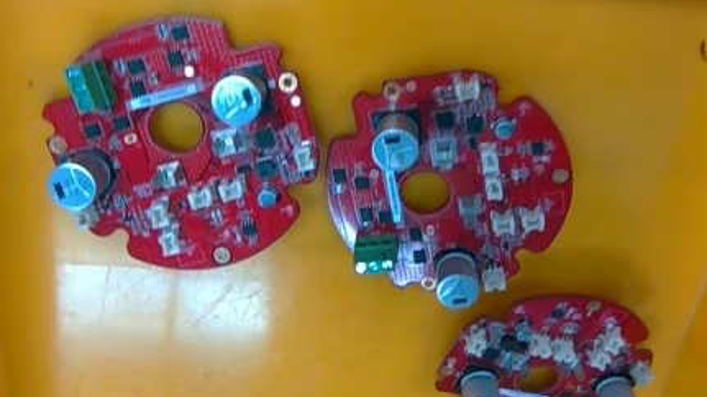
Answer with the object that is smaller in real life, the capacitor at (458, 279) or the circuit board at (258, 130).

the capacitor

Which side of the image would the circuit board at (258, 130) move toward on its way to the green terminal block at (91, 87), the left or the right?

left

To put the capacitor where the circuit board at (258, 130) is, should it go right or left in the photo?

left

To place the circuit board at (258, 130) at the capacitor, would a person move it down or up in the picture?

down

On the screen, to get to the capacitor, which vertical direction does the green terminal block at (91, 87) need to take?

down

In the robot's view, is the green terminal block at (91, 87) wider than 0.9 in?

no

